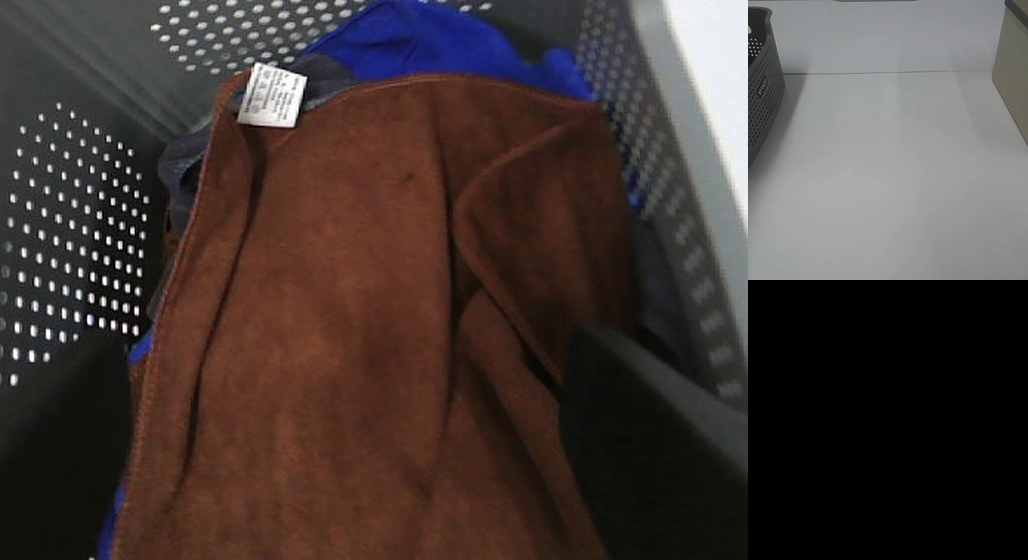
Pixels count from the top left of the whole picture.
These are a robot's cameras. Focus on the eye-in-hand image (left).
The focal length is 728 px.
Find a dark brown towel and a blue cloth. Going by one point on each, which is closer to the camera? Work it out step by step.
Dark brown towel: pixel (377, 353), depth ≈ 26.9 cm
Blue cloth: pixel (407, 36), depth ≈ 37.2 cm
Depths: 26.9 < 37.2
Answer: dark brown towel
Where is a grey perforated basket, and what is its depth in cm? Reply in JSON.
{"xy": [66, 235], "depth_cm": 33.1}
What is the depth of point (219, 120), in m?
0.316
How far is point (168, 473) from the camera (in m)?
0.277
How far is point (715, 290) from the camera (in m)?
0.222
